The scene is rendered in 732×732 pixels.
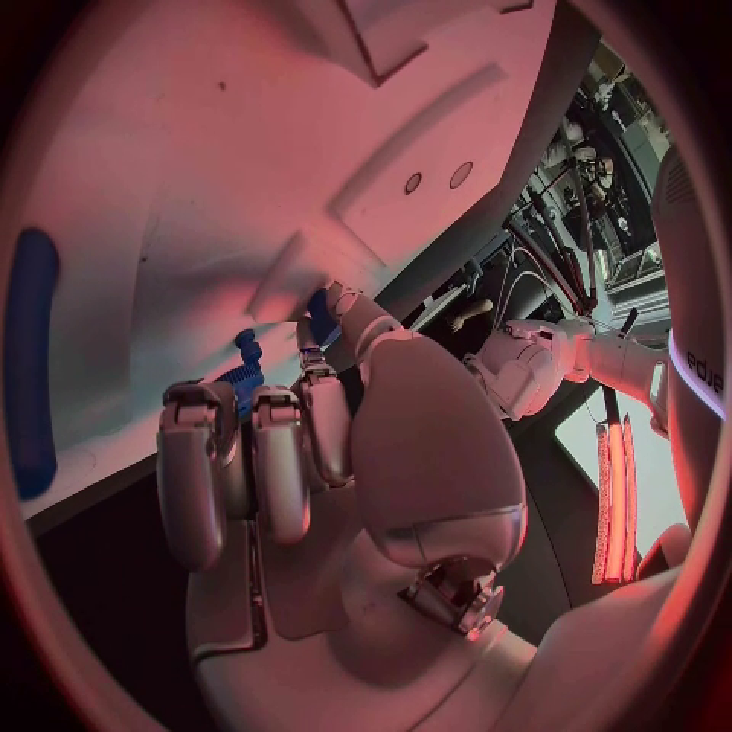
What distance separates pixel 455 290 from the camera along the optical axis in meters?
1.375

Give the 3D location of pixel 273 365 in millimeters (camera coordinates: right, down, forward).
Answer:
(-89, 0, 201)

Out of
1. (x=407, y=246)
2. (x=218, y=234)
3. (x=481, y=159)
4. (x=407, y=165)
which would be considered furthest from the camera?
(x=407, y=246)

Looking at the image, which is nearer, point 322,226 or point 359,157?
point 359,157

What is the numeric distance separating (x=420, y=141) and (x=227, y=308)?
0.115 m

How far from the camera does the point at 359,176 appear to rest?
8.0 cm

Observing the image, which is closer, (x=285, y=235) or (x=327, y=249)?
(x=285, y=235)

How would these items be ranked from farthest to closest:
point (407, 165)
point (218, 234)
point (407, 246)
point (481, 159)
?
point (407, 246), point (481, 159), point (407, 165), point (218, 234)

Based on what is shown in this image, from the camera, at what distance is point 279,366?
0.717ft

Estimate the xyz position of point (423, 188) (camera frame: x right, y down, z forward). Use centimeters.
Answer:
(3.8, -8.7, 10.4)

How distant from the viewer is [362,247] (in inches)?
5.35

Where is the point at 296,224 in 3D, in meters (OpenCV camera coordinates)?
(-0.029, -0.052, 0.083)

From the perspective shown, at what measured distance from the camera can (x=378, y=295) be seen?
25.0 centimetres

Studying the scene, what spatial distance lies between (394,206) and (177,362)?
0.470ft

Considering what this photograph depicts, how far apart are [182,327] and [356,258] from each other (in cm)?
11.2

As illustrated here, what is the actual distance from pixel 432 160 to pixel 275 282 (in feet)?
0.327

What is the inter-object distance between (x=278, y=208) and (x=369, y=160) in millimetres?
45

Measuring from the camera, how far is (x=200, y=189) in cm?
4.2

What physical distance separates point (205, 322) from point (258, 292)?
31 millimetres

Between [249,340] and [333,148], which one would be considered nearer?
[333,148]

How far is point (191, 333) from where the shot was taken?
0.270ft

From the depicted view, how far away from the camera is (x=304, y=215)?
8.1 cm

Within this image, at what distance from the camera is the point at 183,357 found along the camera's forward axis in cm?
8.9
